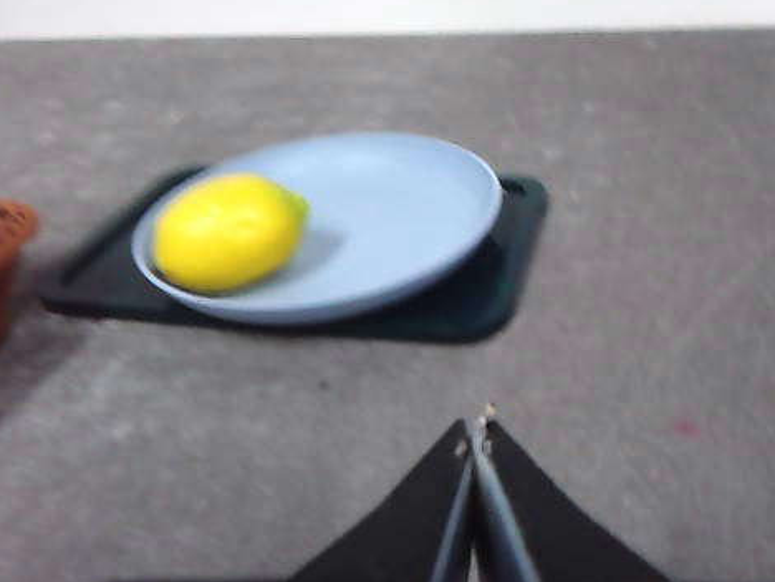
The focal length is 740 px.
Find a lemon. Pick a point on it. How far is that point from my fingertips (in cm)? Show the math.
Where the fingertips would meet: at (481, 474), depth: about 12.3 cm
Lemon: at (232, 229), depth: about 36.7 cm
Ahead = object depth - fingertip depth = 36.7 - 12.3 = 24.4 cm
Right of the fingertips: about -12.0 cm
Down from the fingertips: about -6.2 cm
Distance = sqrt(ahead^2 + right^2 + down^2) = sqrt(24.4^2 + (-12.0)^2 + (-6.2)^2) = 27.9 cm
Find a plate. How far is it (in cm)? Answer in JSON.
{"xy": [404, 204], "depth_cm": 45.1}
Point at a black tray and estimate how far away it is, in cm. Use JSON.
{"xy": [100, 284], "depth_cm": 42.2}
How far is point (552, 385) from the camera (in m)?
0.332
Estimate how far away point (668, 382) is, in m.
0.327
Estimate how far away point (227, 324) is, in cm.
38.9
